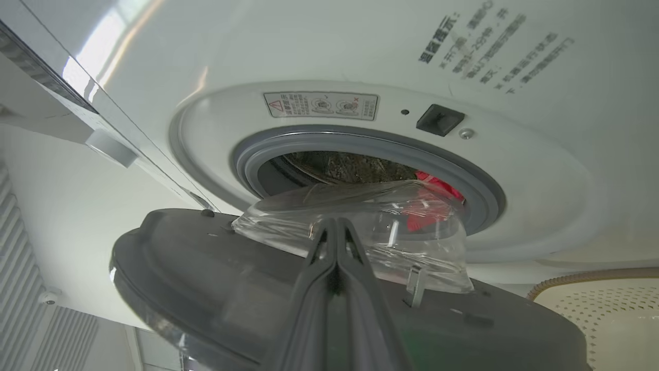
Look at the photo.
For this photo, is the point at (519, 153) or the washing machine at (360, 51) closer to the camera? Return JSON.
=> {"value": "washing machine at (360, 51)"}
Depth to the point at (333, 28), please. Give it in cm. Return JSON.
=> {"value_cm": 10.0}
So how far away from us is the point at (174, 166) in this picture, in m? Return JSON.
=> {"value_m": 0.319}
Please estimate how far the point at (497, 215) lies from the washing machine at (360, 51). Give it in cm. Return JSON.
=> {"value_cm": 23.0}
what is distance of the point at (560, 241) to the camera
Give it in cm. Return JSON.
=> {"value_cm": 27.1}
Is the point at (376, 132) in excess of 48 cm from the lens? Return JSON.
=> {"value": false}
